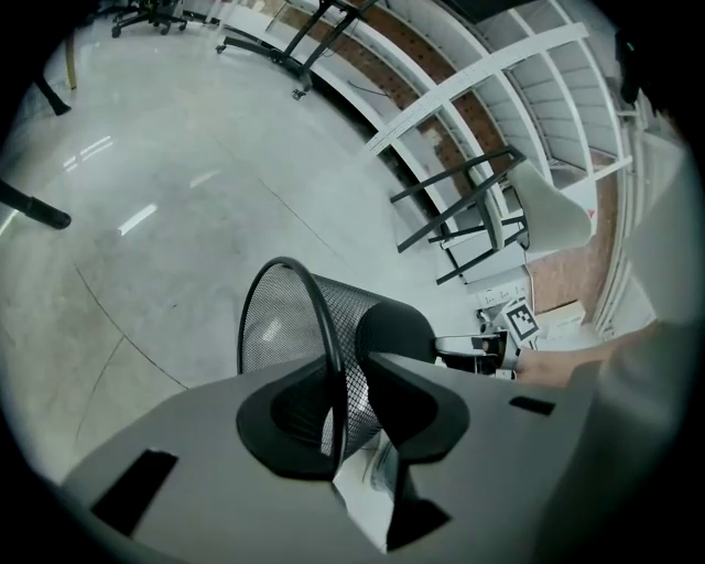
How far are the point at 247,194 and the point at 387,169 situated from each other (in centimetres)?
107.3

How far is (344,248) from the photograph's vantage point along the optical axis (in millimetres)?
463

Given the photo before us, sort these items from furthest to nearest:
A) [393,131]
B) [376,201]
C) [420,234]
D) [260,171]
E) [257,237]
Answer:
[393,131] → [376,201] → [420,234] → [260,171] → [257,237]

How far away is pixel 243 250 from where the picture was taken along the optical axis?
0.273 metres

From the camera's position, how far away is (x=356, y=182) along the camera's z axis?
25.87 inches

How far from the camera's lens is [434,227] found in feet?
1.957

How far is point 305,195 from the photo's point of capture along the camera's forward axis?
428 millimetres

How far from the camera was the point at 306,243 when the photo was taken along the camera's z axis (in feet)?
1.244

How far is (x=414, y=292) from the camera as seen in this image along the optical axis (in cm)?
67.6

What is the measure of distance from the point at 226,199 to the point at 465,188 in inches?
78.34

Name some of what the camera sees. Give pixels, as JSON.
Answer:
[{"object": "white shoe", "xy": [369, 468]}]

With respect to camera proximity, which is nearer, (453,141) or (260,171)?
(260,171)

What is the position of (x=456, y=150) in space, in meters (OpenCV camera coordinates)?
(1.013, -1.201, 1.187)

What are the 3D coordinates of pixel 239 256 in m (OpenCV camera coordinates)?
(-0.198, -0.037, 0.265)

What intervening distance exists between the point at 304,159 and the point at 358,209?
0.851 feet

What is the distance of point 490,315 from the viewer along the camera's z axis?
5.960 ft

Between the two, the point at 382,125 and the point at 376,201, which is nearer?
the point at 376,201

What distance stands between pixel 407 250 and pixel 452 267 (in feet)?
3.027
